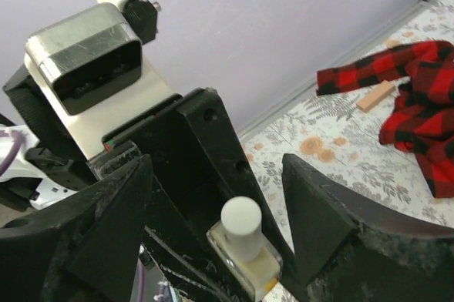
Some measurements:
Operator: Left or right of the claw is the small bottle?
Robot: right
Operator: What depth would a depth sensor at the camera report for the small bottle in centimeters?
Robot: 14 cm
